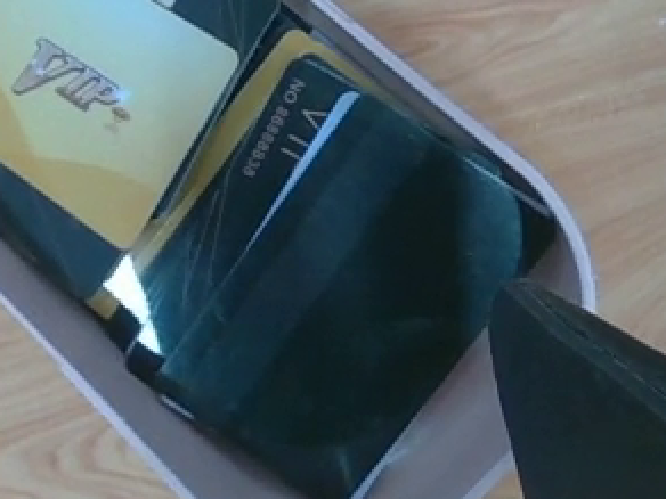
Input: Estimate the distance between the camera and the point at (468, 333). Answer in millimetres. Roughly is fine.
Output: 223 millimeters
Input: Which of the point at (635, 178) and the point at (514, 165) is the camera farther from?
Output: The point at (635, 178)
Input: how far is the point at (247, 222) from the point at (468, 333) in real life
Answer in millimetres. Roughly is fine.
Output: 55 millimeters
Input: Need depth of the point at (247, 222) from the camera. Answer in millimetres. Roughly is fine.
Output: 226 millimeters
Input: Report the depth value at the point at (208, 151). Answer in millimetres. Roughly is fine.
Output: 227 millimeters
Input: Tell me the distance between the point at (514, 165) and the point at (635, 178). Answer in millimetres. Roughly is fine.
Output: 51 millimeters
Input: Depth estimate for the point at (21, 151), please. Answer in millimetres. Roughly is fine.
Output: 237 millimeters
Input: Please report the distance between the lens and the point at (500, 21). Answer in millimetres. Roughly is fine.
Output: 238 millimeters
